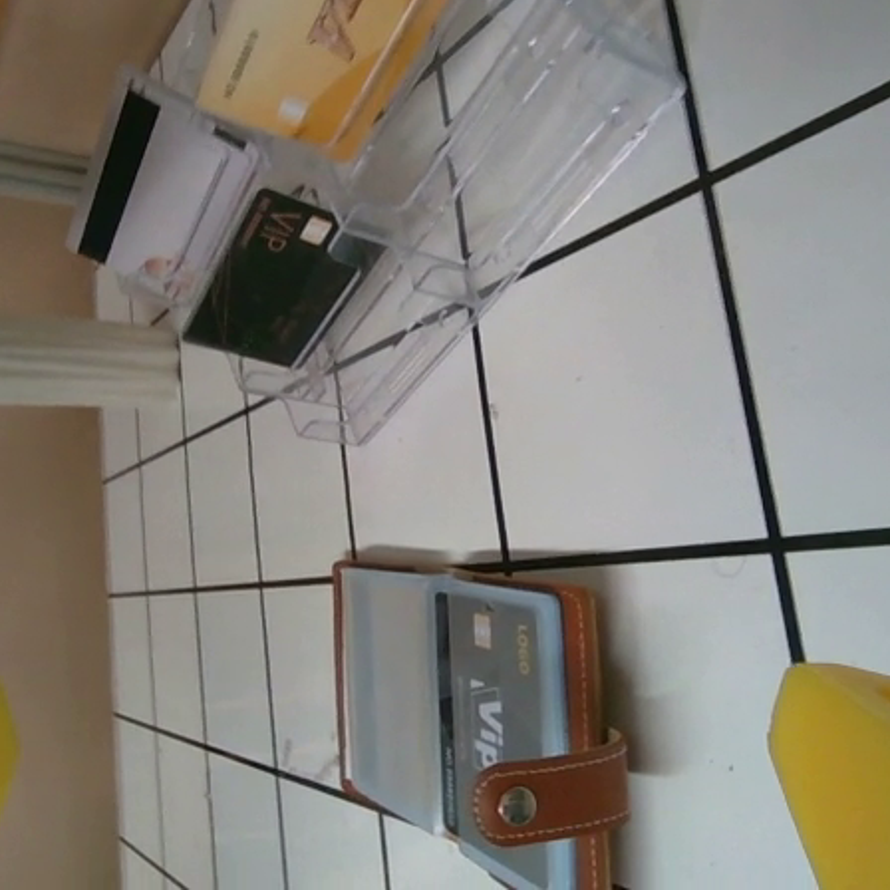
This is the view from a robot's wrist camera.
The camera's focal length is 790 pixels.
Question: Sweeping your gaze from the left side of the picture, which of the grey card at pixel (503,700) or the white card at pixel (165,197) would you notice later?
Answer: The grey card.

Question: If this photo is mirrored horizontally, which side of the white tiles at pixel (871,334) will the dark card at pixel (285,281) be on, left or right?
Answer: Right.

Question: Scanning this image left to right, as in English, would you reach the white tiles at pixel (871,334) before or after the centre?
Answer: After.

Question: A tight bounding box around the white card at pixel (165,197) must grow to also include the grey card at pixel (503,700). Which side edge has to be pushed outward, the right or left one?
Answer: Right.

